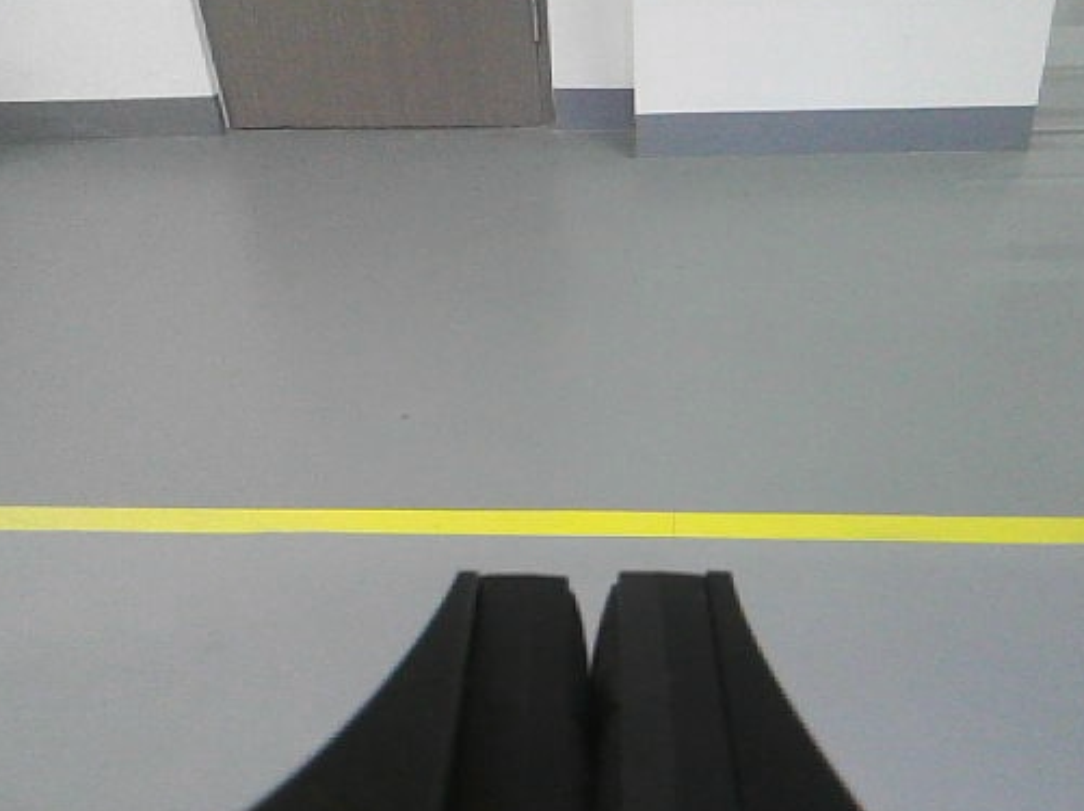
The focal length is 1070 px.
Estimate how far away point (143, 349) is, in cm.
204.5
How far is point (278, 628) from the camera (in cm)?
138.4
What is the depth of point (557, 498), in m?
1.58
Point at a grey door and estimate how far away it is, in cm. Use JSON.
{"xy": [364, 11], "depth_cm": 284.9}
